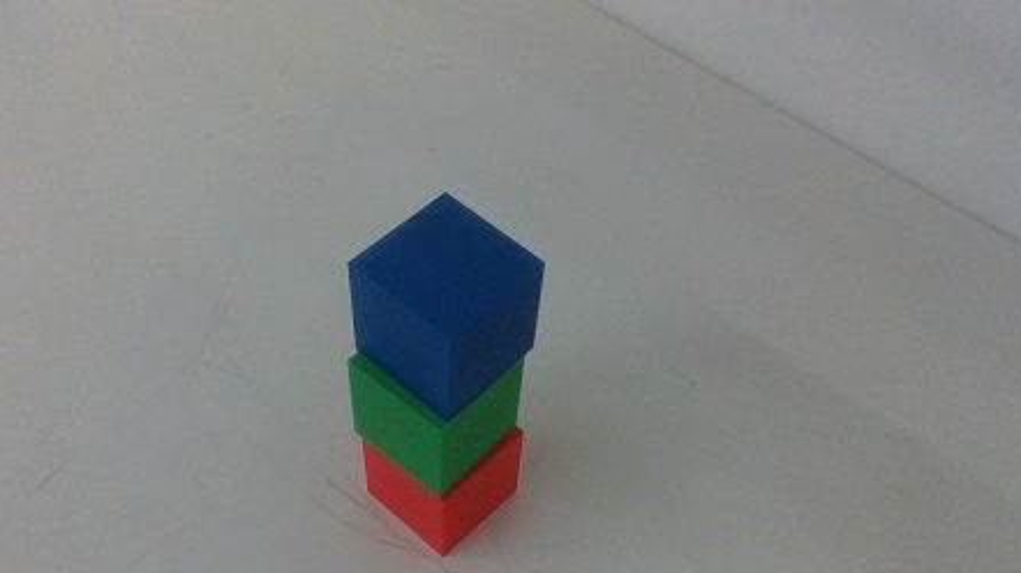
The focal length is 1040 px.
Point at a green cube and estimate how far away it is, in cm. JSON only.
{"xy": [428, 442], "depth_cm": 40.8}
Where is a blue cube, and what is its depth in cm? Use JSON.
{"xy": [444, 278], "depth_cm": 36.5}
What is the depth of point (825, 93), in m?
0.622
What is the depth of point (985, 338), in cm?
55.3
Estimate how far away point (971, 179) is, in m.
0.595
